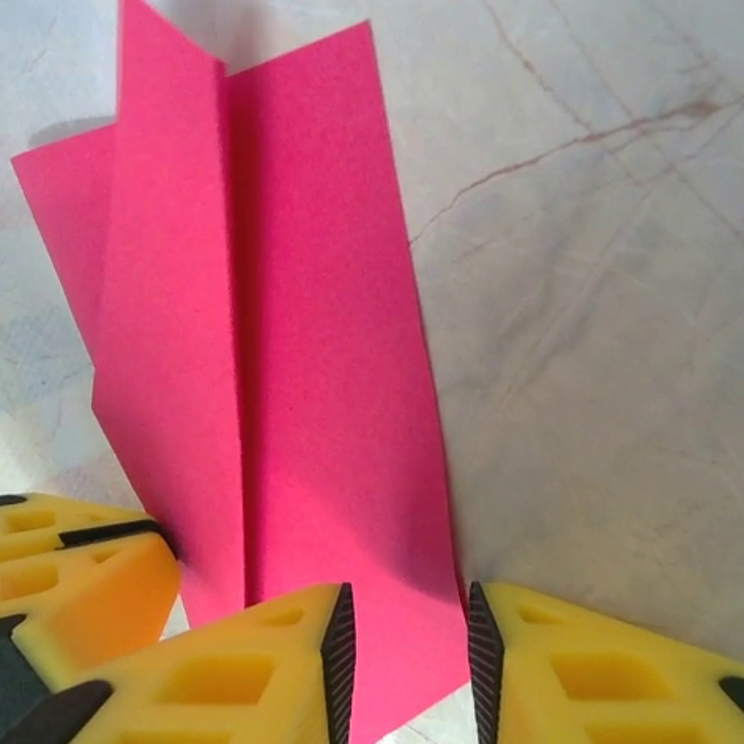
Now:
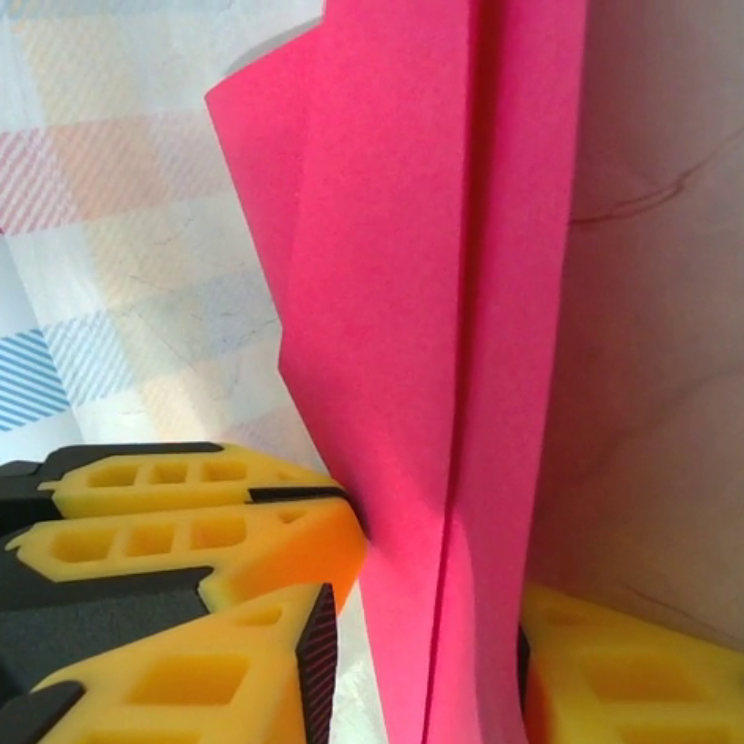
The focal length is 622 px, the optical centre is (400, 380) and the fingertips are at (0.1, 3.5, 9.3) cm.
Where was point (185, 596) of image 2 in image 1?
out of view
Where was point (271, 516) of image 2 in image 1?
[84, 558]
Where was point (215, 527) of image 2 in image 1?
[24, 576]
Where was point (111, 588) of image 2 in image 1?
out of view
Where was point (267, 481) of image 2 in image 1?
[77, 524]
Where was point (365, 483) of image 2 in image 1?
[178, 514]
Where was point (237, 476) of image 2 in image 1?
[44, 524]
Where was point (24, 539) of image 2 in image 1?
out of view
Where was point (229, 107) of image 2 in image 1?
[36, 176]
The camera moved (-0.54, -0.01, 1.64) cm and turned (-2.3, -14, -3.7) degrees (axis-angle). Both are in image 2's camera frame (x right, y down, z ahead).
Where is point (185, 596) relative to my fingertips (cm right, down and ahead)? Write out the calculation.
In image 1: out of view, so can't triangulate
Depth by eye ≈ 9.9 cm
Right of the camera = (x - centre x) · depth / focal length = (185 - 400) · 9.9 / 622 = -3.4 cm
Down from the camera = (y - centre y) · depth / focal length = (596 - 380) · 9.9 / 622 = 3.4 cm
Offset = (right, down, depth) - fingertips = (-3.4, 3.4, 9.9) - (0.1, 3.5, 9.3) = (-3.5, -0.1, 0.6) cm
Would closing now pinch that exact spot? maybe
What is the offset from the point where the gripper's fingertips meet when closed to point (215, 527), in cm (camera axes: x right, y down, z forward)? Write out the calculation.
In image 1: (24, 576)
Lens distortion: too large to triangulate
Depth by eye ≈ 12.0 cm
Right of the camera = (x - centre x) · depth / focal length = (215 - 400) · 12.0 / 622 = -3.6 cm
Down from the camera = (y - centre y) · depth / focal length = (527 - 380) · 12.0 / 622 = 2.8 cm
Offset = (right, down, depth) - fingertips = (-3.6, 2.8, 12.0) - (0.1, 3.5, 9.3) = (-3.7, -0.7, 2.7) cm
Would closing now pinch that exact spot? no
